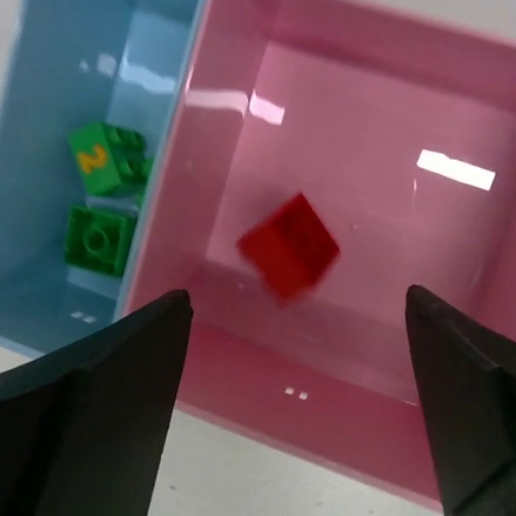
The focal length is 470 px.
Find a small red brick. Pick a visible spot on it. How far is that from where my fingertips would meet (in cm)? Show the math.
Where the fingertips would meet: pixel (297, 297), depth ≈ 14.9 cm
Small red brick: pixel (292, 246), depth ≈ 22.1 cm
Ahead = object depth - fingertip depth = 22.1 - 14.9 = 7.2 cm
Right of the fingertips ≈ -0.5 cm
Down from the fingertips ≈ -1.5 cm
Distance = √(ahead² + right² + down²) = √(7.2² + (-0.5)² + (-1.5)²) = 7.4 cm
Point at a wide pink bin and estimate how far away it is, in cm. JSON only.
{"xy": [441, 145], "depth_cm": 22.8}
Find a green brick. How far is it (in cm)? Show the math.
Location: (98, 234)
Edge pixels: (90, 270), (105, 210)
Size in pixels = √((105 - 90)² + (270 - 210)²) = 62 px
Physical size ≈ 3.2 cm
Depth = focal length · physical size / size in pixels = 470 · 3.2 / 62 = 24.3 cm
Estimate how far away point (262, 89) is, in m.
0.24
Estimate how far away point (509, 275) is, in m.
0.20
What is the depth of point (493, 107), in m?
0.22
